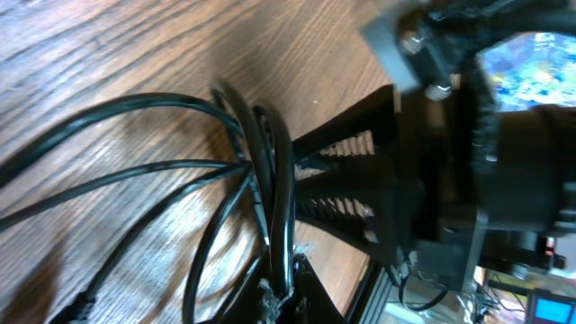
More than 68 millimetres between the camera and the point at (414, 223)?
Yep
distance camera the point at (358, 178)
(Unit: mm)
The depth is 126 millimetres.
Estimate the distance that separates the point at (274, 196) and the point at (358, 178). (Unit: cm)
Somewhere around 5.2 centimetres.
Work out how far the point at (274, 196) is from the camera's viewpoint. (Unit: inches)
Approximately 3.4 inches.
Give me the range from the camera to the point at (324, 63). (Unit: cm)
It's 24.8 centimetres away.
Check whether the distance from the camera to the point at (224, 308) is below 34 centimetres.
Yep
